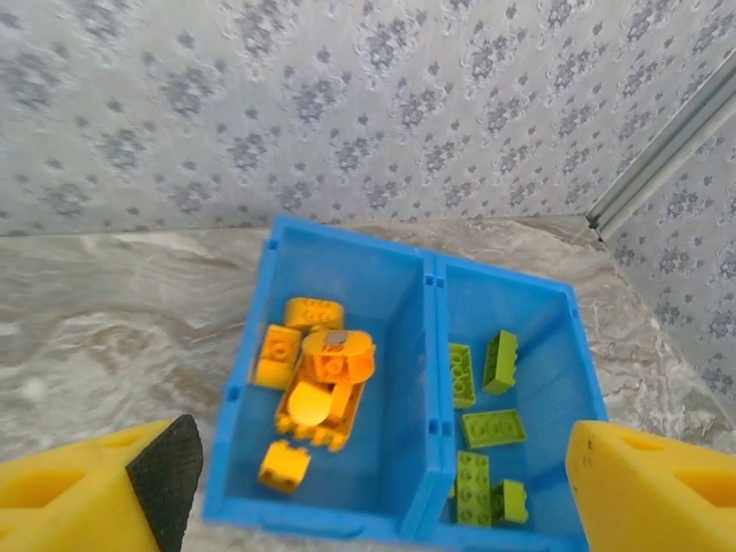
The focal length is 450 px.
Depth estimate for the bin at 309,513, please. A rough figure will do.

32 cm from the camera.

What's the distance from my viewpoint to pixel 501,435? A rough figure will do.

45 cm.

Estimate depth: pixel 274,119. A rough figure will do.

Roughly 45 cm from the viewpoint.

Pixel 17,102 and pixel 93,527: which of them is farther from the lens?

pixel 17,102

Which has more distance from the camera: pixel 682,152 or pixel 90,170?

Pixel 682,152 is farther.

